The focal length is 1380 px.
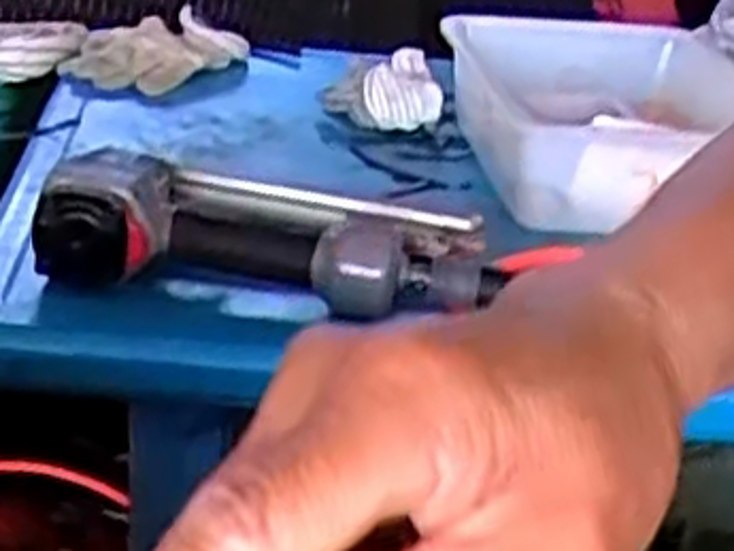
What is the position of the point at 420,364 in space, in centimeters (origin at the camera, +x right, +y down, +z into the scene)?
(0.9, 1.5, 23.1)

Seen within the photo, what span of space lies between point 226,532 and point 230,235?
56.5 cm

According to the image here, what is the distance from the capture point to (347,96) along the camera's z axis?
1.06 m

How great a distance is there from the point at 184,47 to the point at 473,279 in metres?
0.49

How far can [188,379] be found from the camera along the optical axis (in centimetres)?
71.7

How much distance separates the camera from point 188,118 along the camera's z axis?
106.3 centimetres

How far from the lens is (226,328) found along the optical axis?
75.0 centimetres

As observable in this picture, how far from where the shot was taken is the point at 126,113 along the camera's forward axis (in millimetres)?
1058

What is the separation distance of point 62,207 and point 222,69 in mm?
463

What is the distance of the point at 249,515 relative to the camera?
0.21 metres

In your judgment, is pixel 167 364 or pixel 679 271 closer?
pixel 679 271

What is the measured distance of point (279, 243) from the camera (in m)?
0.78

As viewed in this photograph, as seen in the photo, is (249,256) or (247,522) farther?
(249,256)

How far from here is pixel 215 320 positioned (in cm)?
75.7

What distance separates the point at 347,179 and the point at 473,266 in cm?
23.0

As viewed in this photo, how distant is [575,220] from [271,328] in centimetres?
24.7

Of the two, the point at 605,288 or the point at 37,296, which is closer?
the point at 605,288

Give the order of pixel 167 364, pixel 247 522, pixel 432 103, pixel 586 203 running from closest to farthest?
pixel 247 522
pixel 167 364
pixel 586 203
pixel 432 103

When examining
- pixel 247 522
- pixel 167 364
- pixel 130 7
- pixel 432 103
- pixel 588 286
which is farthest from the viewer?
pixel 130 7

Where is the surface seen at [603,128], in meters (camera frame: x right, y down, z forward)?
(0.152, -0.095, 0.905)

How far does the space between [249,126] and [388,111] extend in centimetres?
10.8

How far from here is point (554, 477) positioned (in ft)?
0.78

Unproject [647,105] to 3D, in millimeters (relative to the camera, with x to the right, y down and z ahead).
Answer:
(217, -132, 1092)
